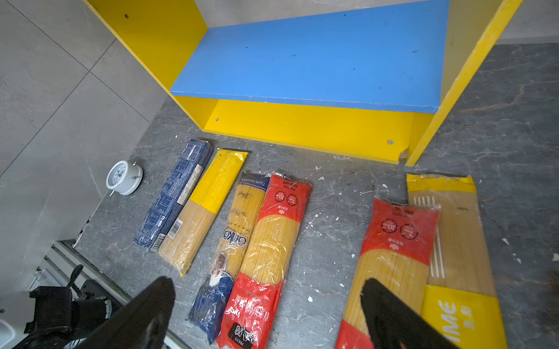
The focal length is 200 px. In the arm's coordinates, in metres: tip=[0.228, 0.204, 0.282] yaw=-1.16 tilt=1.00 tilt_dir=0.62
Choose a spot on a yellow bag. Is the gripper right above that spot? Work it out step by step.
Yellow bag: pixel (453, 229)
Going straight down, the gripper lands at: (316, 286)
Gap right in the picture ≈ 0.202 m
Gap up in the picture ≈ 0.065 m
Picture right, in the arm's axes = (cos(yaw), sin(yaw)) = (cos(-1.16), sin(-1.16)) = (0.399, -0.917)
Picture up, in the arm's axes = (-sin(yaw), cos(yaw)) = (0.917, 0.399)
Move = gap right × picture right + gap up × picture up = 0.202 × (0.399, -0.917) + 0.065 × (0.917, 0.399) = (0.140, -0.159) m
Goal = tip + move = (0.228, 0.204) + (0.140, -0.159) = (0.368, 0.045) m
Distance to move = √(0.140² + (-0.159)²) = 0.212 m
Lined up (within 0.02 m)? 0.212 ≥ 0.02, so no
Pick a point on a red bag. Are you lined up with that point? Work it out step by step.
Red bag: pixel (396, 241)
Going straight down, the gripper lands at: (316, 286)
Gap right in the picture ≈ 0.124 m
Gap up in the picture ≈ 0.052 m
Picture right, in the arm's axes = (cos(yaw), sin(yaw)) = (cos(-1.16), sin(-1.16)) = (0.399, -0.917)
Picture up, in the arm's axes = (-sin(yaw), cos(yaw)) = (0.917, 0.399)
Move = gap right × picture right + gap up × picture up = 0.124 × (0.399, -0.917) + 0.052 × (0.917, 0.399) = (0.097, -0.093) m
Goal = tip + move = (0.228, 0.204) + (0.097, -0.093) = (0.325, 0.111) m
Distance to move = √(0.097² + (-0.093)²) = 0.134 m
Lined up (within 0.02 m)? 0.134 ≥ 0.02, so no
